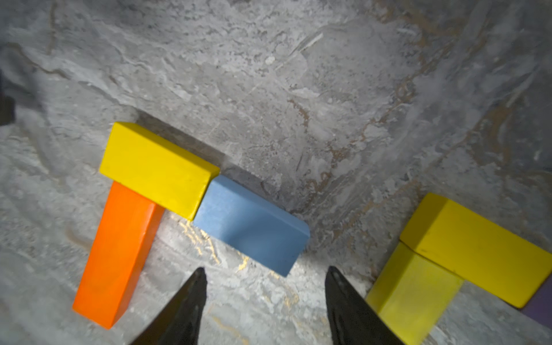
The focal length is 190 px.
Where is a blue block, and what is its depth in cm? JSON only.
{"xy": [251, 224], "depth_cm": 10.5}
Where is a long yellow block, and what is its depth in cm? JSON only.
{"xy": [412, 293], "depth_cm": 10.3}
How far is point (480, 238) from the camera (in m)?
0.10
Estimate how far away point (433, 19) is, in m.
0.10
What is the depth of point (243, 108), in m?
0.12
